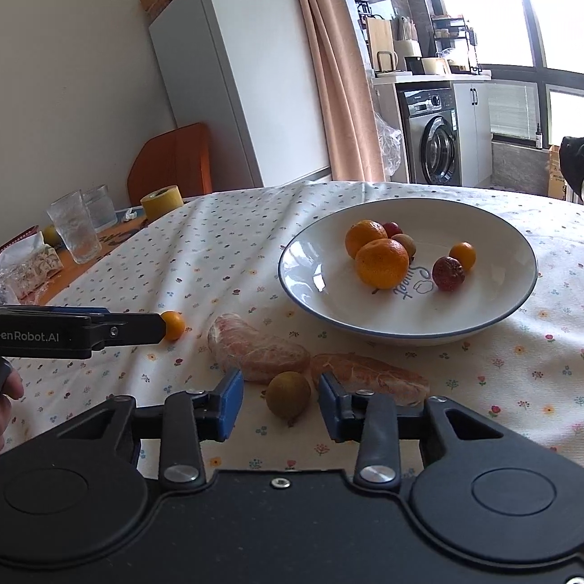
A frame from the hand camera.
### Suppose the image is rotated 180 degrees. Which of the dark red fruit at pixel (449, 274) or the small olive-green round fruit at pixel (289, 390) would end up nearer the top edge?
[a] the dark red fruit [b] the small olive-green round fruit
b

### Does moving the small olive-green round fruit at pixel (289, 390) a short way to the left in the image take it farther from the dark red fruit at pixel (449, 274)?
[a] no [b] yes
b

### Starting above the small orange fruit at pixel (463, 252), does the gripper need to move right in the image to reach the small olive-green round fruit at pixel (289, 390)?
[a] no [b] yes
a

